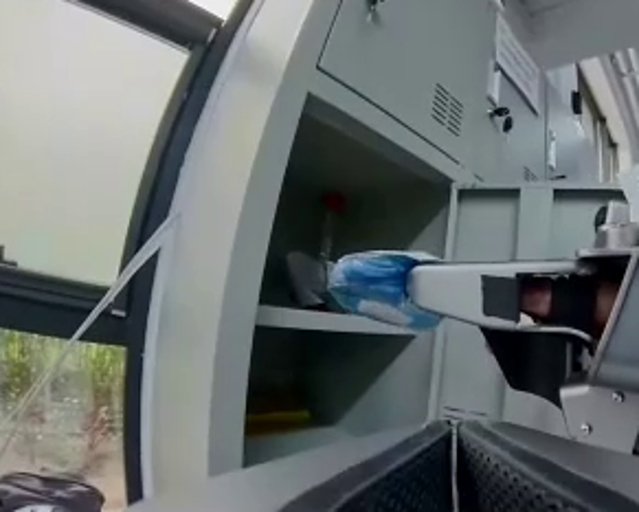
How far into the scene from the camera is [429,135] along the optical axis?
415mm

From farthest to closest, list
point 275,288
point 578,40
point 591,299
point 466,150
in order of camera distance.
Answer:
point 578,40 > point 275,288 > point 466,150 > point 591,299

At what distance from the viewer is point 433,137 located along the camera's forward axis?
0.419 meters

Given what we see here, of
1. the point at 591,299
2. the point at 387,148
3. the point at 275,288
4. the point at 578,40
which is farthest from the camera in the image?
the point at 578,40

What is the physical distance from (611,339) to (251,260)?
263 mm

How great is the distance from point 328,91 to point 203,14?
0.911 metres

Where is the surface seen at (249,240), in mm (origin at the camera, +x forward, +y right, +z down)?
(293, -59, -13)

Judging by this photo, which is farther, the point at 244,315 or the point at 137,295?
the point at 137,295

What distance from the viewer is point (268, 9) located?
0.568 meters

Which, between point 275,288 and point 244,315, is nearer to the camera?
point 244,315

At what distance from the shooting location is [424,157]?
41.0cm

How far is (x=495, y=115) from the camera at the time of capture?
0.496 meters

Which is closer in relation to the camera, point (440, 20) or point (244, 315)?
point (244, 315)

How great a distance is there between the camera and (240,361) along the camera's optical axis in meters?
0.282

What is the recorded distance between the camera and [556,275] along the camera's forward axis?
115 mm

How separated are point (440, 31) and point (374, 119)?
0.230 metres

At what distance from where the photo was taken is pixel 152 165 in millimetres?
899

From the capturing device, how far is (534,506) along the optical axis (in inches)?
2.22

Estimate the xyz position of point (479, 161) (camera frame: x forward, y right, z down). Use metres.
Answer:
(0.478, 0.248, -0.157)

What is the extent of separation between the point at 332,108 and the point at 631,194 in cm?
30.8

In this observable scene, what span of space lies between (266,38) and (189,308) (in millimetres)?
379

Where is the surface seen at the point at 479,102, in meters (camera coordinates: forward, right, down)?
(0.485, 0.254, -0.268)

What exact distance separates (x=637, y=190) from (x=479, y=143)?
45.0 centimetres
